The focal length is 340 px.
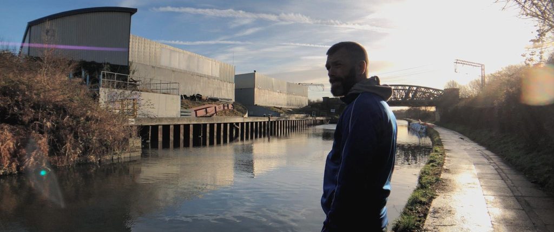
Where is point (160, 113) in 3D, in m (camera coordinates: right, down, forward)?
(-8.60, -0.20, 24.89)

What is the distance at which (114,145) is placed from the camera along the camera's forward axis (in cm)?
1359

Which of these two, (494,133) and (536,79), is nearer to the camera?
(536,79)

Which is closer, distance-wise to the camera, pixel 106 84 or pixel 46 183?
pixel 46 183

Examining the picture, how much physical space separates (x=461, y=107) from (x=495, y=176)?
32.6 meters

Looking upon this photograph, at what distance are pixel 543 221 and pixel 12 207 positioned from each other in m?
10.0

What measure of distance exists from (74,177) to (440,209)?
10.3 m

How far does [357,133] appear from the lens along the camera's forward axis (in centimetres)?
172

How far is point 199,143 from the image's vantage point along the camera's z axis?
75.5 feet

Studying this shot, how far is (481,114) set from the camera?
25406 millimetres

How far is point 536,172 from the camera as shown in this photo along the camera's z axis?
855cm

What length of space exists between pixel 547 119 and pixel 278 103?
60505 millimetres

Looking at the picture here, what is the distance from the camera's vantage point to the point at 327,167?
2.10 m

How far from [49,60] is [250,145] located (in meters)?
12.9

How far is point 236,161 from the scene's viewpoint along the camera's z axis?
15266 mm

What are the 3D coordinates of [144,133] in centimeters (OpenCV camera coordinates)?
(-848, 114, 2155)

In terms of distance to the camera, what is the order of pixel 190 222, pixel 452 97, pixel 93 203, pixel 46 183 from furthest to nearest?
pixel 452 97, pixel 46 183, pixel 93 203, pixel 190 222

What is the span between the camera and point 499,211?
5586 millimetres

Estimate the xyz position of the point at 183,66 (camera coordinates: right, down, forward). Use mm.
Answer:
(-10381, -5536, 37375)

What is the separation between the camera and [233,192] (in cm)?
912

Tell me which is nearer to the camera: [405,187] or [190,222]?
[190,222]

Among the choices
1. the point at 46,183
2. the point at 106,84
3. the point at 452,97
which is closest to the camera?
the point at 46,183

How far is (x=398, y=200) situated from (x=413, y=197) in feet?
6.32
